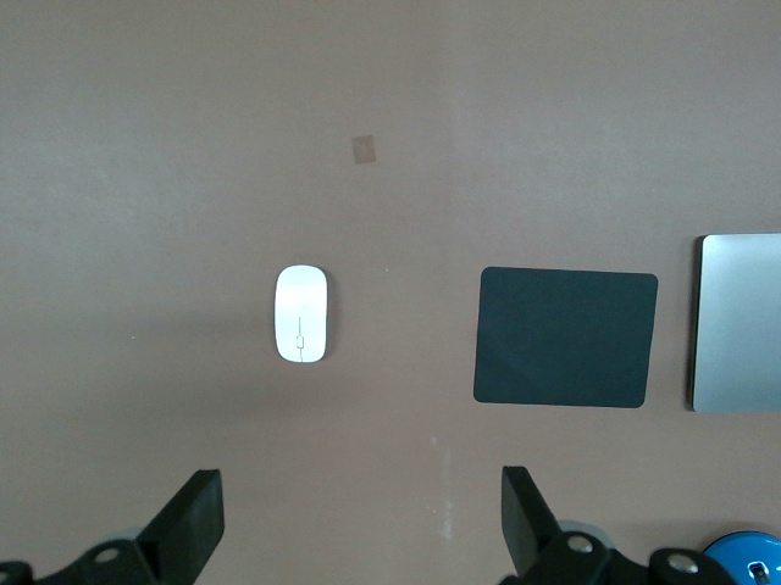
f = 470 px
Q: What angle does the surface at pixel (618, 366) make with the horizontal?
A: About 0 degrees
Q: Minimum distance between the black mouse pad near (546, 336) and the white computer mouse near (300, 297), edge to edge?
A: About 17 centimeters
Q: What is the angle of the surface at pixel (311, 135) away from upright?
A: About 90 degrees
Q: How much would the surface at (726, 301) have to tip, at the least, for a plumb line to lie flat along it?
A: About 89 degrees
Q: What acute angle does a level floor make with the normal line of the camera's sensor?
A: About 83 degrees
